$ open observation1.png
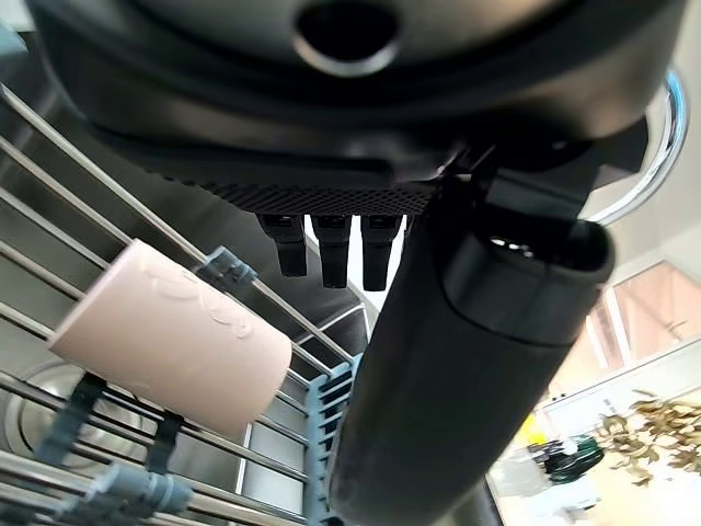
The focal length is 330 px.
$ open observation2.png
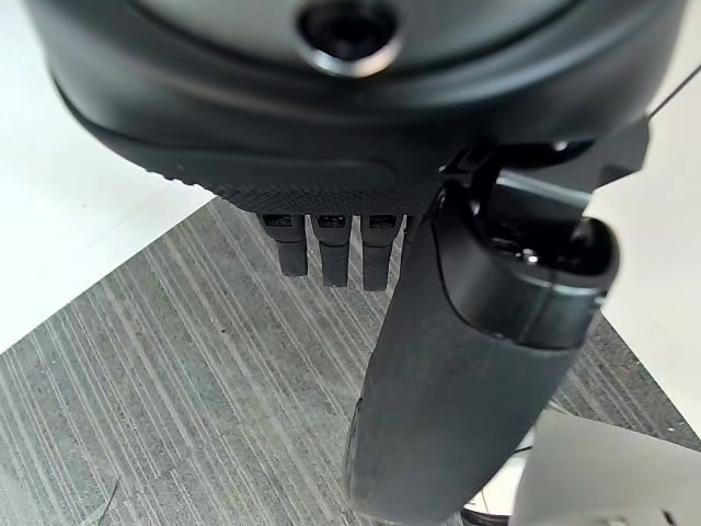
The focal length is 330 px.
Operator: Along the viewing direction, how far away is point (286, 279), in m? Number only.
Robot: 0.583
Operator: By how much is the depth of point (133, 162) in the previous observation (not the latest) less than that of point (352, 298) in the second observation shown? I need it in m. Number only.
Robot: 0.507
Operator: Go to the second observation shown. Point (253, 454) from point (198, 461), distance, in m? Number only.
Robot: 0.095
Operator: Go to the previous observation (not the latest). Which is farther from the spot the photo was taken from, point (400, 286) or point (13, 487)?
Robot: point (13, 487)
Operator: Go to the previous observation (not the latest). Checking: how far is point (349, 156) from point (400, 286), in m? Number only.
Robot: 0.034
